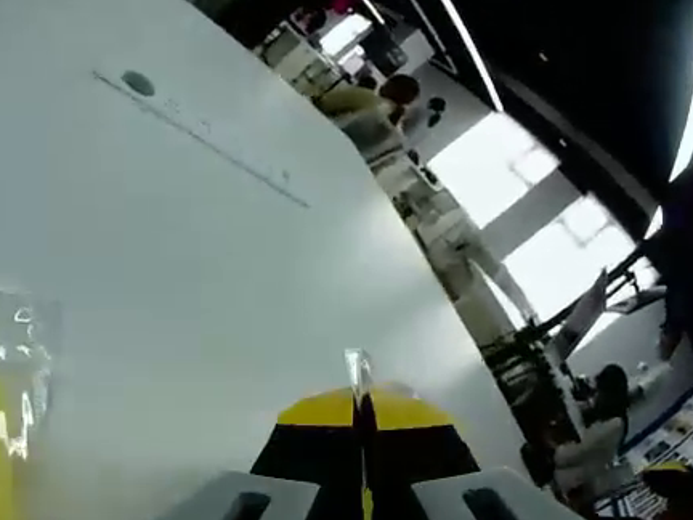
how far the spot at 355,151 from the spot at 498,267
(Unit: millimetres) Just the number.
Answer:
4051
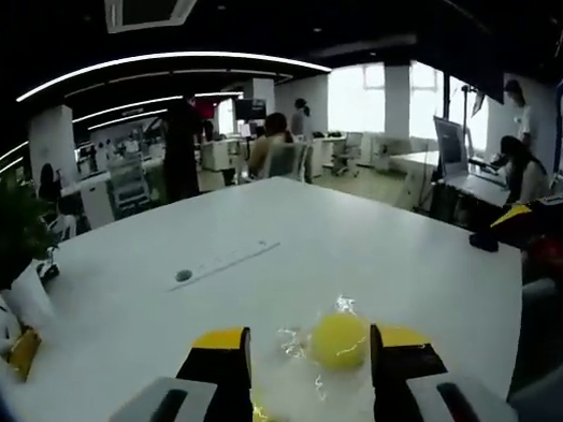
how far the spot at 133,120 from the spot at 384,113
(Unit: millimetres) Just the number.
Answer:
6287
